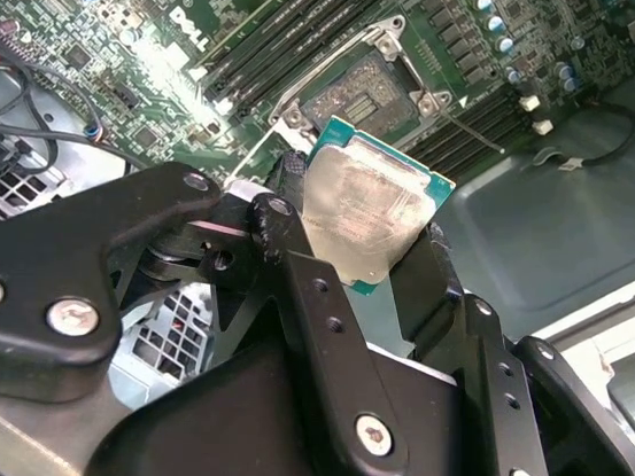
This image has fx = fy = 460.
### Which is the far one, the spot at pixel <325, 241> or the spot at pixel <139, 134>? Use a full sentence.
Of the spot at pixel <325, 241> and the spot at pixel <139, 134>, the one farther from the camera is the spot at pixel <139, 134>.

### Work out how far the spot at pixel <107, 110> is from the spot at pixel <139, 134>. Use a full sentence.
The direct distance between the spot at pixel <107, 110> and the spot at pixel <139, 134> works out to 23 mm.

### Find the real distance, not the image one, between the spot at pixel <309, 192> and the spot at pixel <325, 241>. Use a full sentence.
distance from the spot at pixel <309, 192> to the spot at pixel <325, 241> is roughly 18 mm

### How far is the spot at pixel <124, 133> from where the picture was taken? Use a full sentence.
The camera depth at the spot at pixel <124, 133> is 299 mm.

